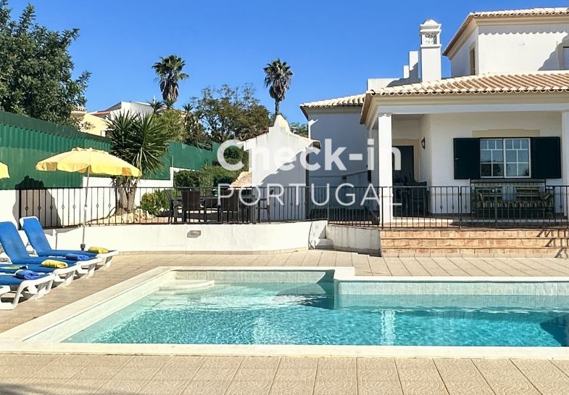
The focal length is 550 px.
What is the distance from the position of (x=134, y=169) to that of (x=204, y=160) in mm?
23042

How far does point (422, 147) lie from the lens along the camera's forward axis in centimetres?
1935

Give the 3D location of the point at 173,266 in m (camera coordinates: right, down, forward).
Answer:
(-2.45, 1.50, 12.41)

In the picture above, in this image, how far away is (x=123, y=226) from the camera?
1491 centimetres

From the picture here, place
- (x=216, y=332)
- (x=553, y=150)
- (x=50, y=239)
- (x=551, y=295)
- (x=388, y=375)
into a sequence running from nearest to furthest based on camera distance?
1. (x=388, y=375)
2. (x=216, y=332)
3. (x=551, y=295)
4. (x=50, y=239)
5. (x=553, y=150)

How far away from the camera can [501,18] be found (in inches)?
773

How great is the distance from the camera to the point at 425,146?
18.5 meters

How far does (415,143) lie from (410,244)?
7507mm

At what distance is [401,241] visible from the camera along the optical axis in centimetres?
1428

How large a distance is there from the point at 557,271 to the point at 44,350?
980cm

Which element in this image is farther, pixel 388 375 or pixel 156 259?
pixel 156 259

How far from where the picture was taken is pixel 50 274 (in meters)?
9.29

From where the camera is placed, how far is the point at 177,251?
14845 mm

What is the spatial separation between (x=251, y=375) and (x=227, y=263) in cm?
799

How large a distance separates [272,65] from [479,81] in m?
40.2

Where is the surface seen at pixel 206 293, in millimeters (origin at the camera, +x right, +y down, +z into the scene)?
(-1506, 1839, 10847)

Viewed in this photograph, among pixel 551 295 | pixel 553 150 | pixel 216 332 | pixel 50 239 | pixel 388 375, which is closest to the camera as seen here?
pixel 388 375

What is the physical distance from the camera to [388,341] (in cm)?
785

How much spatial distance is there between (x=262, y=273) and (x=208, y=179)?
15.1 metres

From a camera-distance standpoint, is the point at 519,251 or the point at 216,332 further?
the point at 519,251

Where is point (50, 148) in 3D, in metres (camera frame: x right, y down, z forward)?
(-6.16, -1.31, 14.63)

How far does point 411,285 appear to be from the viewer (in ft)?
34.1

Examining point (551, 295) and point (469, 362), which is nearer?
point (469, 362)
